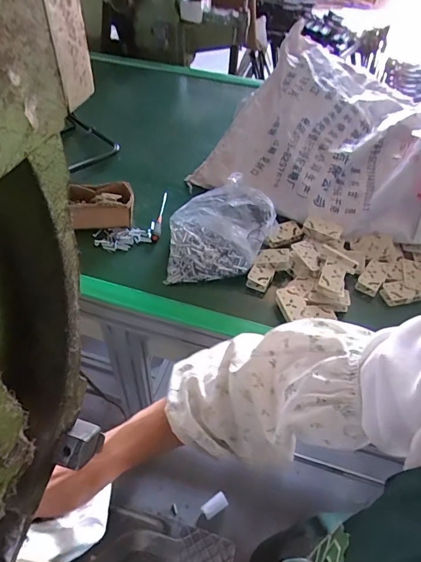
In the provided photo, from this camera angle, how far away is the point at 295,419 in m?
0.314

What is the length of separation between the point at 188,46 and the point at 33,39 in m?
2.037

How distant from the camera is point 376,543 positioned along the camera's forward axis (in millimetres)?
241

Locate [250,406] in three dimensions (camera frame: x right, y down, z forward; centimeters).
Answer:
(3.7, 11.8, 37.7)

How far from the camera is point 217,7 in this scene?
181.0 centimetres

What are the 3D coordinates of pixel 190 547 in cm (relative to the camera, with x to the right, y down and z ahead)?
(-5.4, 71.0, 107.1)

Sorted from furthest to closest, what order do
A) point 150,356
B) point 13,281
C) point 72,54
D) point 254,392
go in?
point 150,356 → point 254,392 → point 13,281 → point 72,54

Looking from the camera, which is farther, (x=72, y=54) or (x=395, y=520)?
(x=395, y=520)

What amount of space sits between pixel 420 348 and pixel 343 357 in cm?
6.4

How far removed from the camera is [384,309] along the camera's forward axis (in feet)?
2.605

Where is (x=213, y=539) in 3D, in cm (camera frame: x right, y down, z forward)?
(0.7, 70.1, 109.0)

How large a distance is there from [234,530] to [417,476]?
117.2cm

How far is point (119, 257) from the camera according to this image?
0.842 m

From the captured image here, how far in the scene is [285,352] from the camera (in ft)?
1.177

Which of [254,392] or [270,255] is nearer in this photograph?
[254,392]

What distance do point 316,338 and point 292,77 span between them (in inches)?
34.03

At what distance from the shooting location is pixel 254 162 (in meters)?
1.016

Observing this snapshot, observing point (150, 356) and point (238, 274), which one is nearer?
point (238, 274)

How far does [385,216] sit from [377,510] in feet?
2.436

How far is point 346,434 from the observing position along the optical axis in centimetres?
31.1

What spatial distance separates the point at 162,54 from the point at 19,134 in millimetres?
2008

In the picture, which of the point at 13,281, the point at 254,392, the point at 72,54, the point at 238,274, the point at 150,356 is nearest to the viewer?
the point at 72,54

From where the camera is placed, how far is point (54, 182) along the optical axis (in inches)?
6.20
